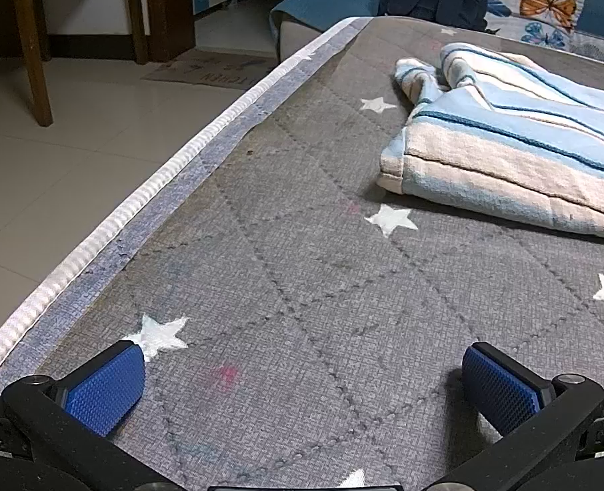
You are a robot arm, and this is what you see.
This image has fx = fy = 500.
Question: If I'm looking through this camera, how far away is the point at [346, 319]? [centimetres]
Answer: 17.5 cm

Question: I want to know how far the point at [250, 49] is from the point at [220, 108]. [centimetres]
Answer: 73.4 cm

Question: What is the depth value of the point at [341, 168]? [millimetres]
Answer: 256 mm

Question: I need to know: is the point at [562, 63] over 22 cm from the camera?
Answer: yep

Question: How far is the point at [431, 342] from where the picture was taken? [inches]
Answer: 6.5 in

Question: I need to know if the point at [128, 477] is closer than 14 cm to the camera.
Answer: yep

